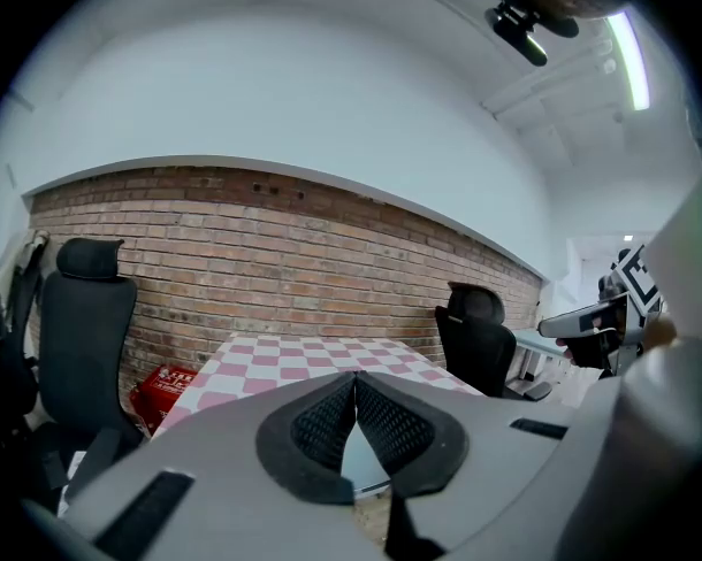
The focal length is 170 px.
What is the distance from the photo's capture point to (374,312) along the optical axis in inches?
33.29

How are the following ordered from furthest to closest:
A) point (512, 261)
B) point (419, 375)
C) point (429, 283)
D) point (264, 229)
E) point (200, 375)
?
point (512, 261), point (429, 283), point (264, 229), point (419, 375), point (200, 375)

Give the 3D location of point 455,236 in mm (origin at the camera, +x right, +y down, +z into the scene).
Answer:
(667, -289, 1001)

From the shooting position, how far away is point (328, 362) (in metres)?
0.548

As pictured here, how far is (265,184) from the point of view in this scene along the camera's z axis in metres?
0.653

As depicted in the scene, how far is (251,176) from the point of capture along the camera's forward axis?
630 mm

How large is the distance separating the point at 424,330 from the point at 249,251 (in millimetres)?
997

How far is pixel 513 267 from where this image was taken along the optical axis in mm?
1304

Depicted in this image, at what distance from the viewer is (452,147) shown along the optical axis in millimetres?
809

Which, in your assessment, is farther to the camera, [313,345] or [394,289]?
[394,289]

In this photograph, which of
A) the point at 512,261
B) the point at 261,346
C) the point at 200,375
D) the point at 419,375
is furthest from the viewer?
the point at 512,261

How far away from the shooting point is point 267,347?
1.884 ft

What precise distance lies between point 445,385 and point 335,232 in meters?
0.728

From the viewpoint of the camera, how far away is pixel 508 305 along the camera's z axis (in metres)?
1.306

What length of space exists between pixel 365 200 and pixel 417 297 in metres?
0.580

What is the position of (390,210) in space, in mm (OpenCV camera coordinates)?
(202, -357, 843)

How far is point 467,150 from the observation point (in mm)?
856

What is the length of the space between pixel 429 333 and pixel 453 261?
484mm

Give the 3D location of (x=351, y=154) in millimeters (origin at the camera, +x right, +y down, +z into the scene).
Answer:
(1, -519, 628)

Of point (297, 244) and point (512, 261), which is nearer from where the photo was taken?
point (297, 244)

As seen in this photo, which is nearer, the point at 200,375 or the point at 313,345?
the point at 200,375

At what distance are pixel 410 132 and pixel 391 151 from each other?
201 mm

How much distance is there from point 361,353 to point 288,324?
33.7 cm
